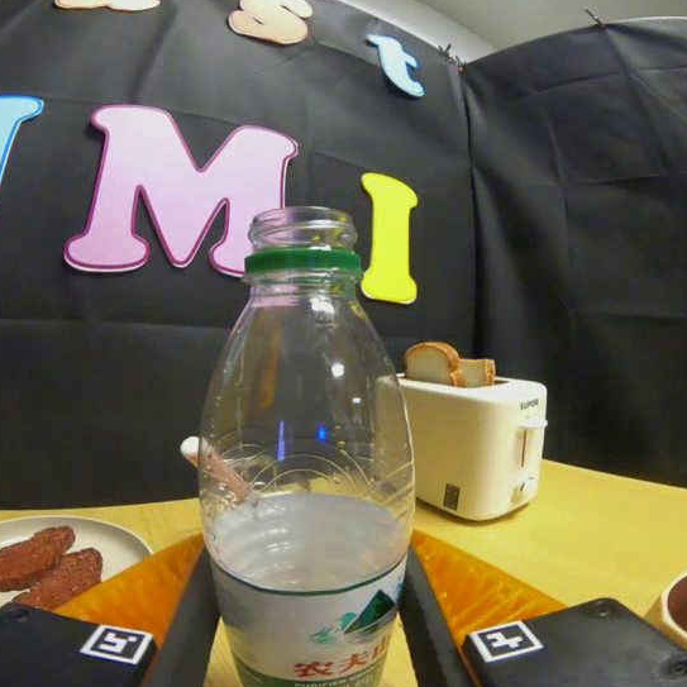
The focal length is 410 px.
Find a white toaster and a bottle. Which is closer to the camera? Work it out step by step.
White toaster: at (476, 444), depth ≈ 38.3 cm
Bottle: at (305, 488), depth ≈ 9.6 cm
Depths: 9.6 < 38.3
Closer to the camera: bottle
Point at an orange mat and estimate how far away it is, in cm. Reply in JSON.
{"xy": [495, 591], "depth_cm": 9.2}
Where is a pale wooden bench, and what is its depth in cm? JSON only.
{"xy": [607, 539], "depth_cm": 31.6}
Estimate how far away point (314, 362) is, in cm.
9.9
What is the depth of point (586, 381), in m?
0.828
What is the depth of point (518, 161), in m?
0.922
